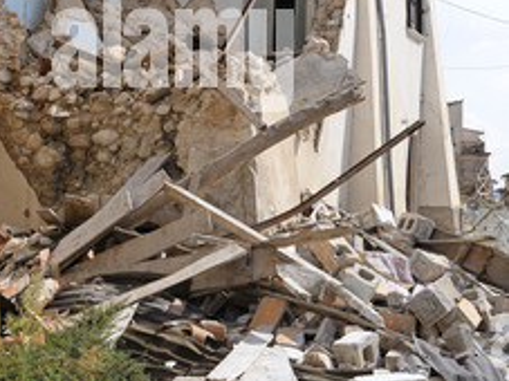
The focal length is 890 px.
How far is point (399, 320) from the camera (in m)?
8.367
